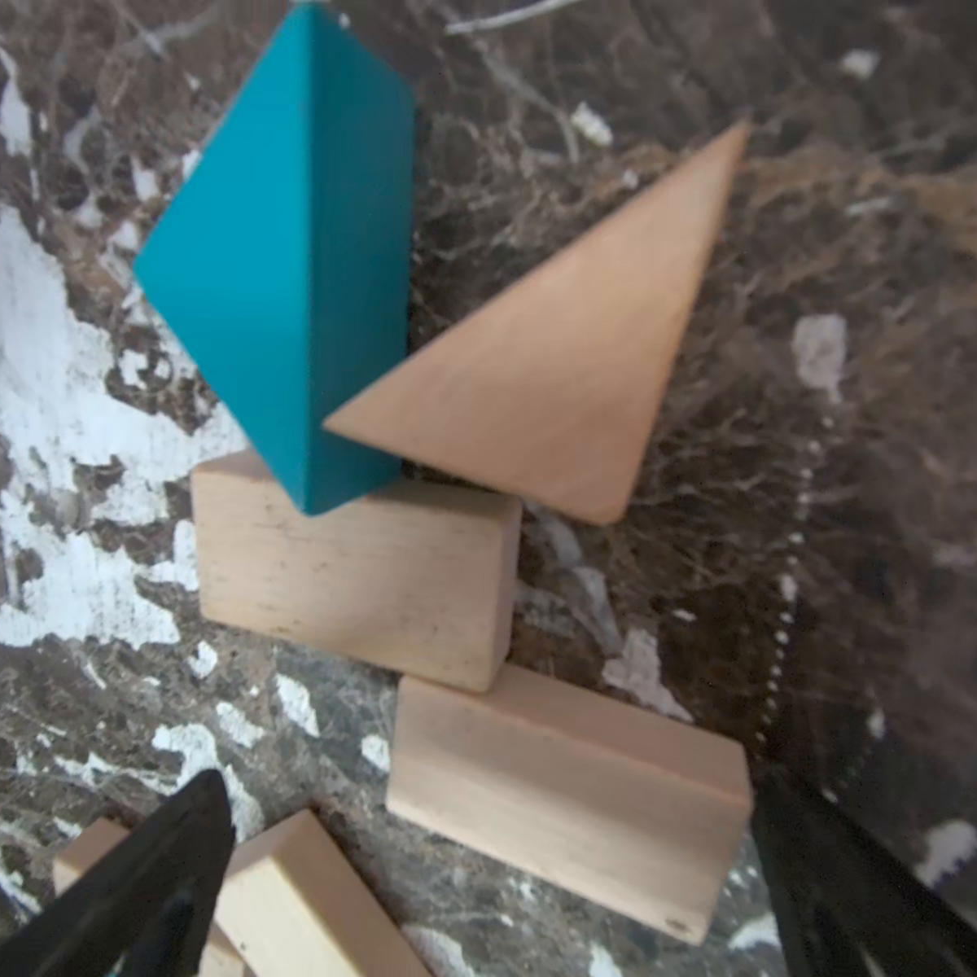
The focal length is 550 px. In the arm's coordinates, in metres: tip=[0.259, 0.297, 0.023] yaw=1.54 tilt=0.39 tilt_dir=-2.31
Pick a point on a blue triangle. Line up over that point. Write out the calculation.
Blue triangle: at (293, 278)
Where the gripper would land: (500, 790)
Offset right in the image ≈ -0.024 m
Offset up in the image ≈ 0.079 m
Image right, in the arm's axes = (cos(yaw), sin(yaw)) = (cos(1.54), sin(1.54)) = (0.031, 1.000)
Image up, in the arm's axes = (-sin(yaw), cos(yaw)) = (-1.000, 0.031)
Move = offset right × image right + offset up × image up = -0.024 × (0.031, 1.000) + 0.079 × (-1.000, 0.031) = (-0.080, -0.022) m
Goal = tip + move = (0.259, 0.297) + (-0.080, -0.022) = (0.179, 0.275) m
Length of the move = √((-0.080)² + (-0.022)²) = 0.083 m
Lined up already (within 0.02 m)? 0.083 ≥ 0.02, so no
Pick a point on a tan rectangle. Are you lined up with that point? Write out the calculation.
Tan rectangle: at (360, 577)
Where the gripper would land: (500, 790)
Offset right in the image ≈ -0.025 m
Offset up in the image ≈ 0.035 m
Image right, in the arm's axes = (cos(yaw), sin(yaw)) = (cos(1.54), sin(1.54)) = (0.031, 1.000)
Image up, in the arm's axes = (-sin(yaw), cos(yaw)) = (-1.000, 0.031)
Move = offset right × image right + offset up × image up = -0.025 × (0.031, 1.000) + 0.035 × (-1.000, 0.031) = (-0.036, -0.024) m
Goal = tip + move = (0.259, 0.297) + (-0.036, -0.024) = (0.223, 0.273) m
Length of the move = √((-0.036)² + (-0.024)²) = 0.043 m
Lined up (within 0.02 m)? 0.043 ≥ 0.02, so no
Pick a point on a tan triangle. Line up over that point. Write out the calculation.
Tan triangle: at (552, 364)
Where the gripper would land: (500, 790)
Offset right in the image ≈ 0.011 m
Offset up in the image ≈ 0.069 m
Image right, in the arm's axes = (cos(yaw), sin(yaw)) = (cos(1.54), sin(1.54)) = (0.031, 1.000)
Image up, in the arm's axes = (-sin(yaw), cos(yaw)) = (-1.000, 0.031)
Move = offset right × image right + offset up × image up = 0.011 × (0.031, 1.000) + 0.069 × (-1.000, 0.031) = (-0.069, 0.013) m
Goal = tip + move = (0.259, 0.297) + (-0.069, 0.013) = (0.190, 0.310) m
Length of the move = √((-0.069)² + 0.013²) = 0.070 m
Lined up already (within 0.02 m)? 0.070 ≥ 0.02, so no
